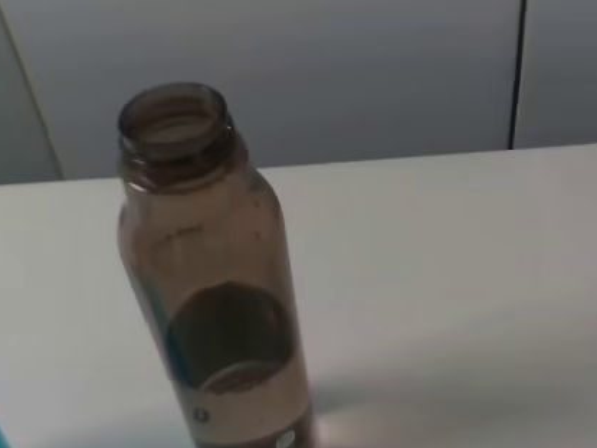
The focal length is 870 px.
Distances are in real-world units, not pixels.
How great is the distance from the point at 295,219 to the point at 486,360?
0.550 feet

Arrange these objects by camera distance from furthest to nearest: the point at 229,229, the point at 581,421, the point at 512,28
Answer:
the point at 512,28 > the point at 581,421 > the point at 229,229

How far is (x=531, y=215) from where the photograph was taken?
573mm

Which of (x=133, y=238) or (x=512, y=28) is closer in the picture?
(x=133, y=238)

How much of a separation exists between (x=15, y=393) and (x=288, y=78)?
366 millimetres

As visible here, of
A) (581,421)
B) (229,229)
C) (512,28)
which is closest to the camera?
(229,229)

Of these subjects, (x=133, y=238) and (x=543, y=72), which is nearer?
(x=133, y=238)

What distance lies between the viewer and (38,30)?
28.38 inches

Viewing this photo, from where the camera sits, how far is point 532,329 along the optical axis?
19.74 inches

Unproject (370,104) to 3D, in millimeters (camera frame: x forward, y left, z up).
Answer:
(766, -63, 104)

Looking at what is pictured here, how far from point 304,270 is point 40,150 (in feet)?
1.187

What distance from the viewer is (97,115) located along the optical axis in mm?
781

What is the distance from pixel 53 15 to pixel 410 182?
0.317 metres

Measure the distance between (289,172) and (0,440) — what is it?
0.284 metres

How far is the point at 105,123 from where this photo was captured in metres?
0.787

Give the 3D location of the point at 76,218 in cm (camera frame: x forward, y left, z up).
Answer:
(60.4, 15.0, 0.4)

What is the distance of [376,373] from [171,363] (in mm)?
153

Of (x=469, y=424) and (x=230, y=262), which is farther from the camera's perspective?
(x=469, y=424)

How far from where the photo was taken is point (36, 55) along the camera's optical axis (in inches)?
29.05

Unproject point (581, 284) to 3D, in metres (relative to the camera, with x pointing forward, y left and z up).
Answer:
(0.524, -0.171, -0.036)

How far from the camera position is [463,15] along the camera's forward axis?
2.294 feet

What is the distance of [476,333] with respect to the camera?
1.650ft

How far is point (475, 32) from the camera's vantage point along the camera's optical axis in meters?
0.710
